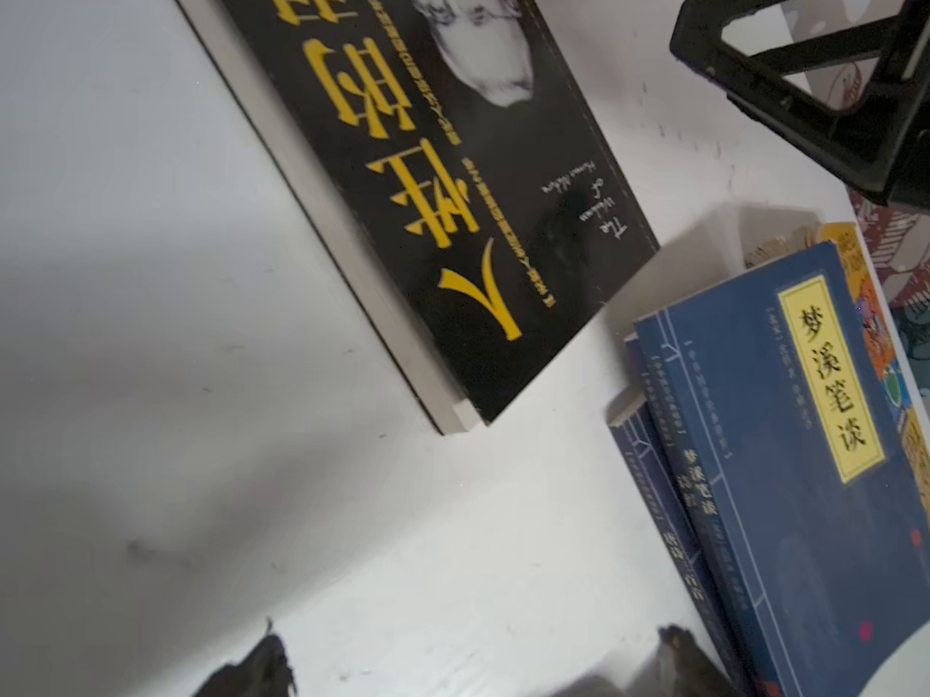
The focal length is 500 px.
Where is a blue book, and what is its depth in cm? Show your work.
Position in the image: (793, 466)
Endpoints: (728, 281), (865, 683)
Size in pixels = √((865 - 728)² + (683 - 281)²) = 425 px
True size ≈ 18.2 cm
Distance from the camera = focal length · true size / size in pixels = 500 · 18.2 / 425 = 21.4 cm
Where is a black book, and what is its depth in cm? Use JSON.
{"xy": [383, 49], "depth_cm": 17.1}
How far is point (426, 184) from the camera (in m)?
0.166
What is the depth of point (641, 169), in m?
0.269
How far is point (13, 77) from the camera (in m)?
0.124
